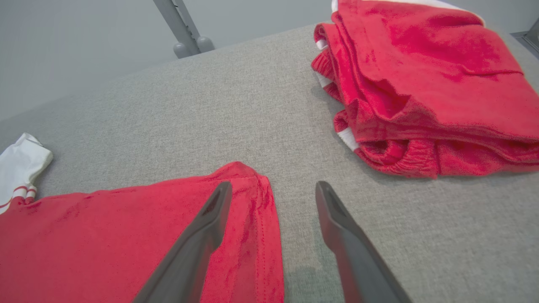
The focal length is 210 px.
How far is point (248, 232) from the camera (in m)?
0.15
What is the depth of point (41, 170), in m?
0.23
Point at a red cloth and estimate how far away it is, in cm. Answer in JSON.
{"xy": [86, 242], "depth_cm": 17.0}
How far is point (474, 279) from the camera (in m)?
0.12
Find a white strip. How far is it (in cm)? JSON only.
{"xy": [345, 134], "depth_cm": 16.4}
